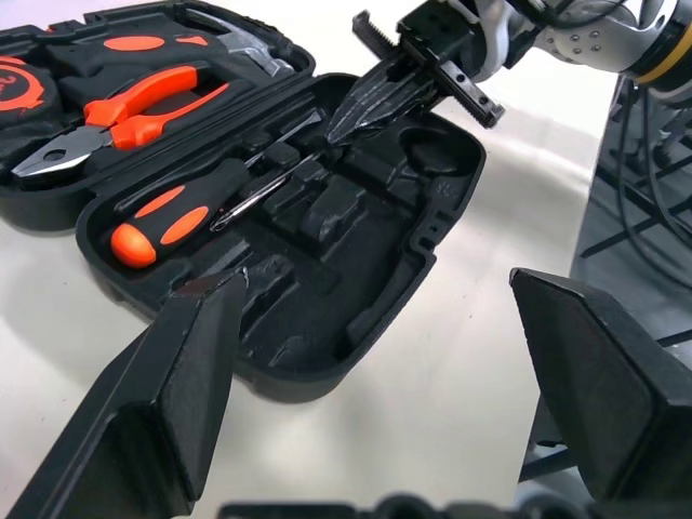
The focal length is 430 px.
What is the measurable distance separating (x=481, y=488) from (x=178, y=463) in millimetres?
147

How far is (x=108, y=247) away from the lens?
0.601 ft

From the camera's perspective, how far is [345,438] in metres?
0.171

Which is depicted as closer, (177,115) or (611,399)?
(611,399)

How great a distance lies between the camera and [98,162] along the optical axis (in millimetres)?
207

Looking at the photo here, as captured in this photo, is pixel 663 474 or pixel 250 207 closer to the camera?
pixel 663 474

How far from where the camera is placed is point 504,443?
186 millimetres

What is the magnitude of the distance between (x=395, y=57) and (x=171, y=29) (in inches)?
6.77

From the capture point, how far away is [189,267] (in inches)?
7.25

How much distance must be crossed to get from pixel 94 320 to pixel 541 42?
1.004 feet

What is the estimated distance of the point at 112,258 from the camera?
18.2 centimetres

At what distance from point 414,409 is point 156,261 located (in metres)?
0.132

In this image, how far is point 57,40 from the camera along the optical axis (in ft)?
0.843

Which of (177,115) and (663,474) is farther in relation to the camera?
(177,115)

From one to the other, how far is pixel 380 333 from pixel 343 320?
0.026 metres

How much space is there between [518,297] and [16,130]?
0.775 feet

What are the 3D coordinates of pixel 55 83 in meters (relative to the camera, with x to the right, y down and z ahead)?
(-0.164, -0.101, 0.238)

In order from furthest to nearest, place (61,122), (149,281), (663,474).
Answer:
(61,122), (149,281), (663,474)

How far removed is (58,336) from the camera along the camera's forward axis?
0.553ft

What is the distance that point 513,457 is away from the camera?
18.2 centimetres

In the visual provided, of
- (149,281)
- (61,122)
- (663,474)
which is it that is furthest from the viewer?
(61,122)

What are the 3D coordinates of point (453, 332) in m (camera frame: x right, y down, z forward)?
(0.056, 0.037, 0.220)

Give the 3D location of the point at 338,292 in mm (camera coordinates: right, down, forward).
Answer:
(-3, 15, 209)
